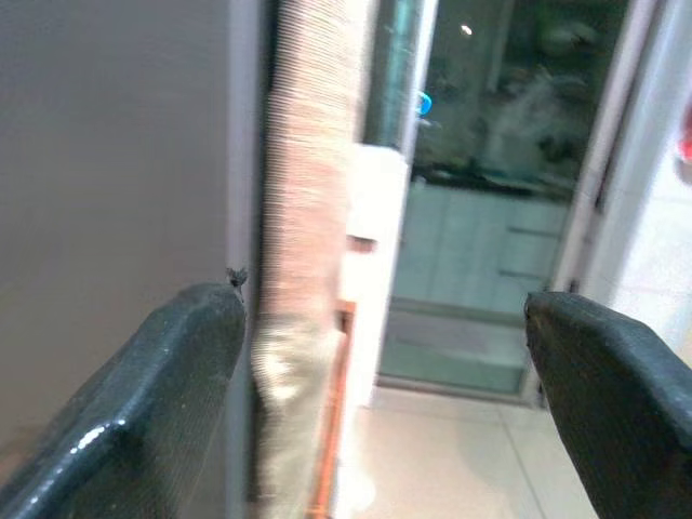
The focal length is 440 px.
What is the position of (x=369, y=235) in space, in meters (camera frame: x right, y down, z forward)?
(0.042, -0.045, 0.763)

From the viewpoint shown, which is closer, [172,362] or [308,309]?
[172,362]

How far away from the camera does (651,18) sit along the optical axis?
45.57 inches

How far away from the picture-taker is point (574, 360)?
7.9 centimetres

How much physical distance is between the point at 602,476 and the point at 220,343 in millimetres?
71

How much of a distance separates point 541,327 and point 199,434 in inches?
2.74

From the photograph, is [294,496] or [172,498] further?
[294,496]

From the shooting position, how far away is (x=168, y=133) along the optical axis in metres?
0.23

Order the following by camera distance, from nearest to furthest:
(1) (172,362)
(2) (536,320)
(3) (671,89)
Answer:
(1) (172,362) → (2) (536,320) → (3) (671,89)

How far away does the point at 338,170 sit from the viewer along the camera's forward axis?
0.822ft

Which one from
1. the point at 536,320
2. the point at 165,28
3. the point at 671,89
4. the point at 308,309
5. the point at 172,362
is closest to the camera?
the point at 172,362

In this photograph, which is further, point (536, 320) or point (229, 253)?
point (229, 253)

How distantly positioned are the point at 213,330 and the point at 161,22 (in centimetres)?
19.9

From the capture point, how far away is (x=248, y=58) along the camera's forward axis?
22.0 cm

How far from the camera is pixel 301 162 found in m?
0.24

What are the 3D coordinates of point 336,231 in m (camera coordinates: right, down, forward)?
(-0.005, -0.018, 0.270)

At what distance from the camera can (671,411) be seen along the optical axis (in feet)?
0.19

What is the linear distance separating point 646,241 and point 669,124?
1.013ft

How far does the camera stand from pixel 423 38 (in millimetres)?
1164

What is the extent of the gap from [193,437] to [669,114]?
56.27 inches

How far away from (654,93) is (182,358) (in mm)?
1482

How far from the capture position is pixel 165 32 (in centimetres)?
21.8

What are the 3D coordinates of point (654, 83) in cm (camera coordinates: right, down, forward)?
(83.9, -48.1, 118.4)
